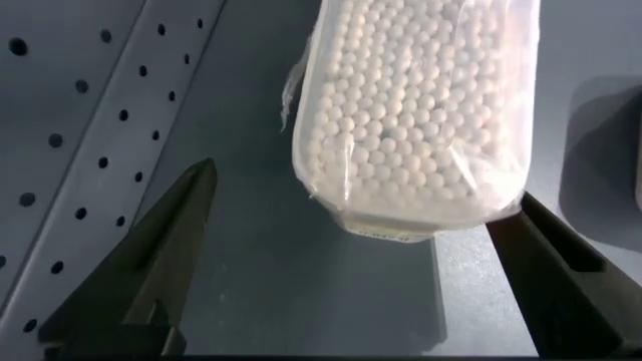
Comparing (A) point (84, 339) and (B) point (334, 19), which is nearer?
(A) point (84, 339)

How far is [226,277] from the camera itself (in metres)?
0.182

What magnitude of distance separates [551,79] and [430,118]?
123mm

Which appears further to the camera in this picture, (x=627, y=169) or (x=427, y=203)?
(x=627, y=169)

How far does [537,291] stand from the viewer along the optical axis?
0.289 ft

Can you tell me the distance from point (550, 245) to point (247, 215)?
0.475 feet

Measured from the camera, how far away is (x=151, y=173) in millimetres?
190

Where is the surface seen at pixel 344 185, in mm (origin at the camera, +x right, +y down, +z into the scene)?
(8, -1, 97)

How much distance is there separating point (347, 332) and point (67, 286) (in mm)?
136

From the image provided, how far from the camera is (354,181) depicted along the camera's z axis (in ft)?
0.319

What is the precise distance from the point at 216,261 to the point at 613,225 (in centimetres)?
19.9

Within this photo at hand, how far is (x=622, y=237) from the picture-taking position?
0.147m

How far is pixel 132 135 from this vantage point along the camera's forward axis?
0.168 metres

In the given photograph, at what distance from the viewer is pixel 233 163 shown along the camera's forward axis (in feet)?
0.646

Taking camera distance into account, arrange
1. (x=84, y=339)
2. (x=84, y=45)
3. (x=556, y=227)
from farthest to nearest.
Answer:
1. (x=84, y=45)
2. (x=556, y=227)
3. (x=84, y=339)

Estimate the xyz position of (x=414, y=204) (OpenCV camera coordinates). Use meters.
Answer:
(0.028, 0.005, 0.094)

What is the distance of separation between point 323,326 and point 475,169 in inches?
4.43

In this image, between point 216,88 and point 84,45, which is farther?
point 216,88

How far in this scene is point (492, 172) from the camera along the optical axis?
9.0 cm

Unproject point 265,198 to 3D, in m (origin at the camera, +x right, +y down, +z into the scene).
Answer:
(-0.030, 0.006, 0.189)

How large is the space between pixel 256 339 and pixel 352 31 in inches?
5.92

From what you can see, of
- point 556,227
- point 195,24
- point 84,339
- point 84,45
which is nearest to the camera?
point 84,339

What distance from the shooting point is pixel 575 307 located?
0.243ft
